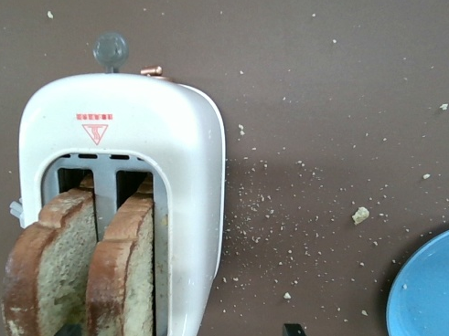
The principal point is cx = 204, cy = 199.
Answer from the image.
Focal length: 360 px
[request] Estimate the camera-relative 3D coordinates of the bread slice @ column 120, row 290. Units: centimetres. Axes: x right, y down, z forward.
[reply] (-4.2, 4.6, 17.6)
